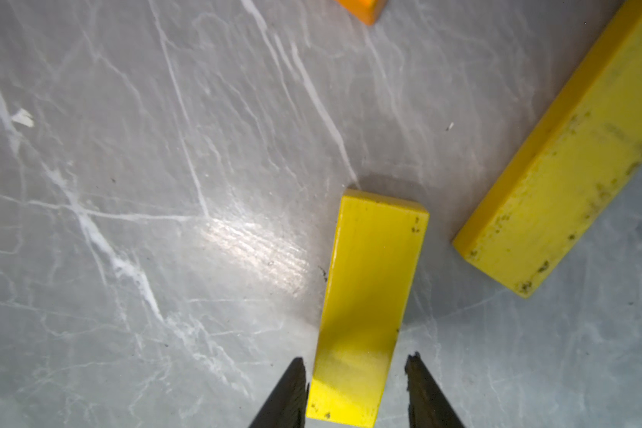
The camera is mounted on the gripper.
[request] The yellow block located at (371,287): still ahead of the fingertips after they advance 0.86 in in the direction they face? (Y/N)
[reply] N
[request] image from the wrist: is it up or down to get on the yellow block located at (371,287)
[reply] up
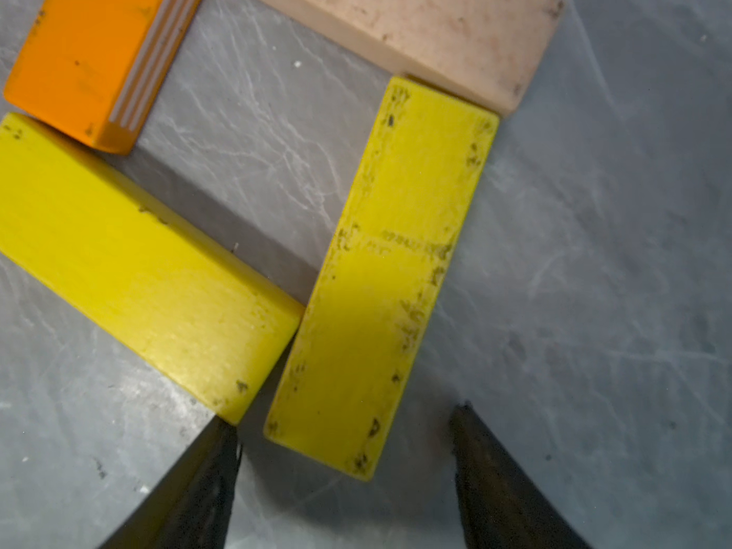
[request] The pale wood block located at (388,7): still ahead of the fingertips after they advance 2 in in the direction they face? (Y/N)
[reply] N
[request] image from the wrist: is it up or down to get on the bottom yellow block located at (127,257)
[reply] up
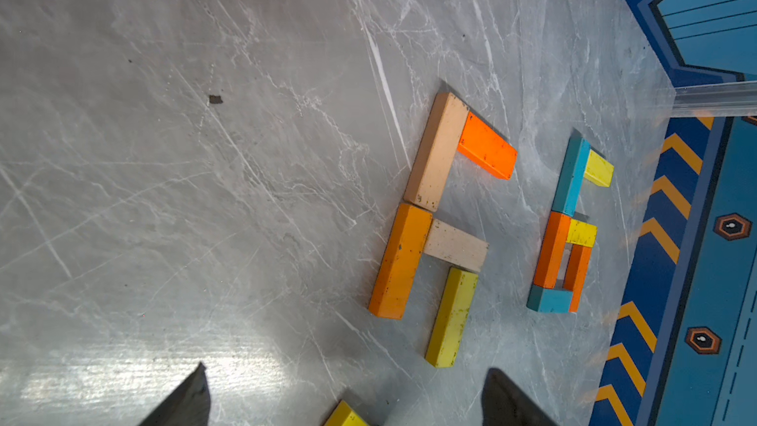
[request] The laid building blocks located at (400,257): still ahead of the fingertips after they advance 4 in in the direction they face? (Y/N)
[reply] Y
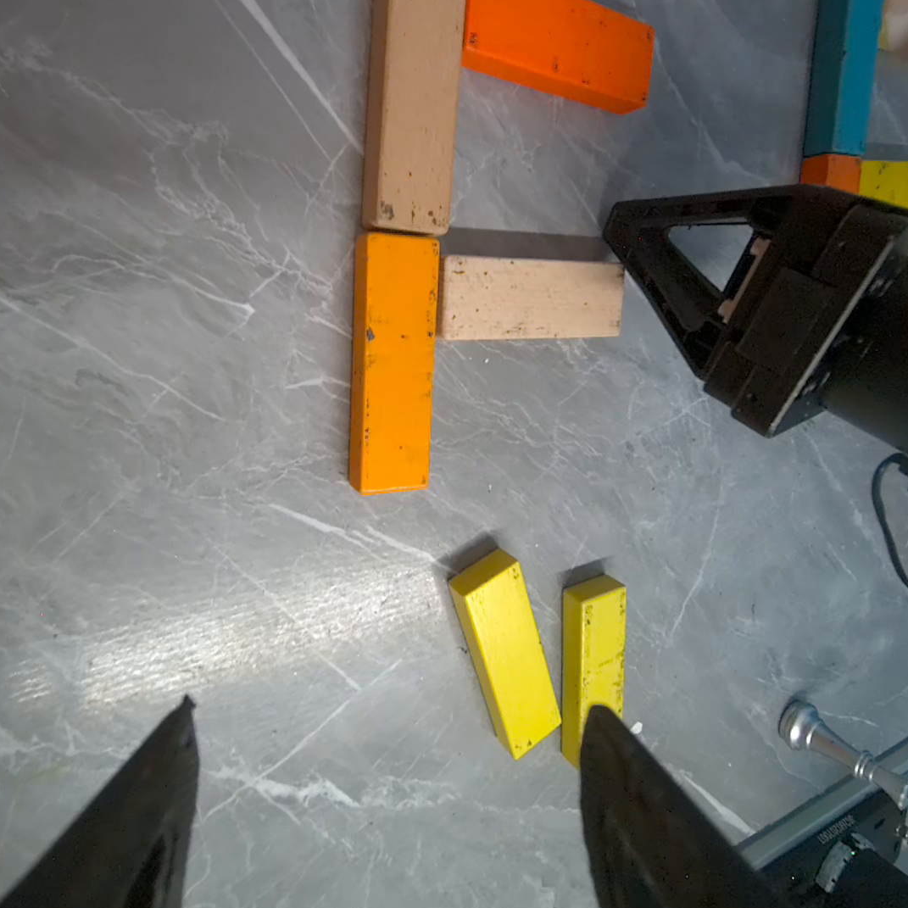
[request] The amber plank located at (390,356): still ahead of the fingertips after they advance 2 in in the direction they face? (Y/N)
[reply] Y
